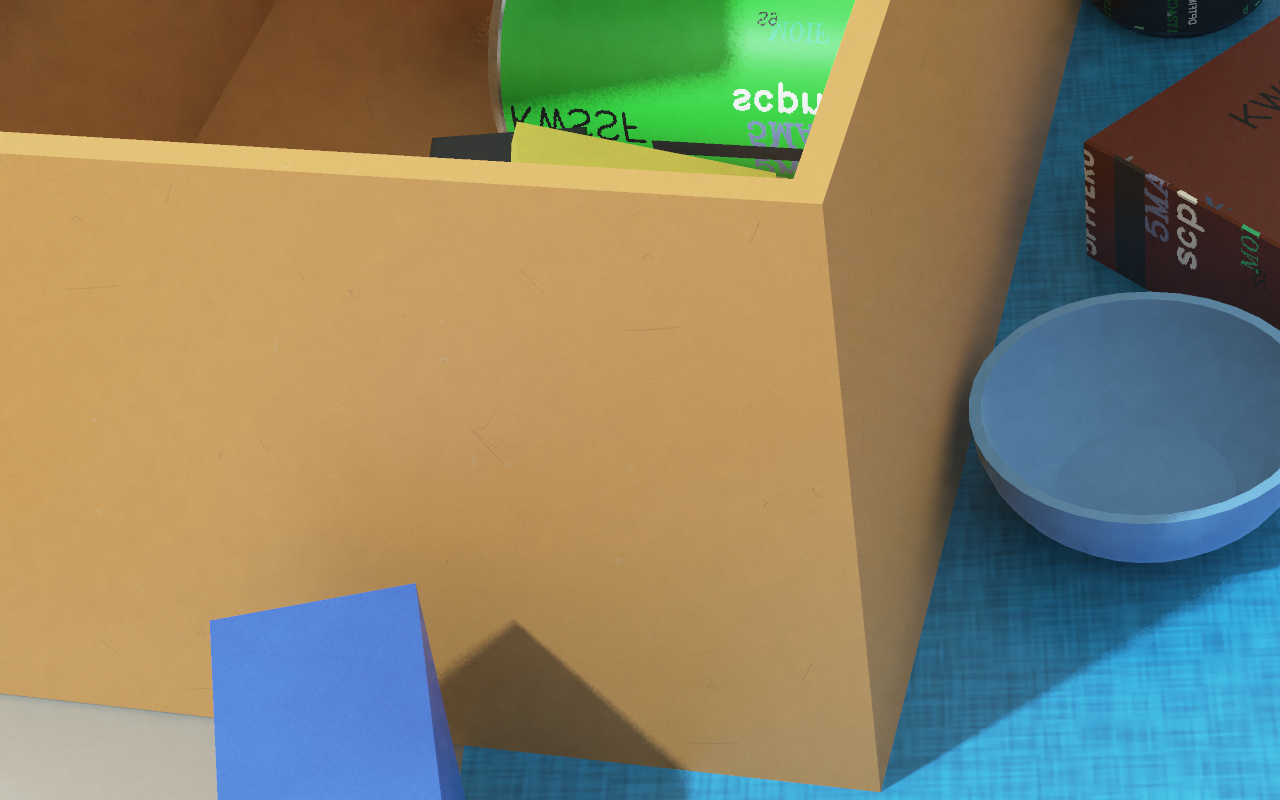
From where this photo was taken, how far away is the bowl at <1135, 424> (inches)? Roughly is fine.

31 inches

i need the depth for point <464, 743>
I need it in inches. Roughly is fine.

29 inches

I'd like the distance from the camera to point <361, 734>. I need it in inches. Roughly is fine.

25 inches

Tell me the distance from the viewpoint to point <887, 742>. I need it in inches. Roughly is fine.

28 inches

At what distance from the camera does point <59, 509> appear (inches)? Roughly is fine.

28 inches

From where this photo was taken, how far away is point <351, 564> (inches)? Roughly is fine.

27 inches

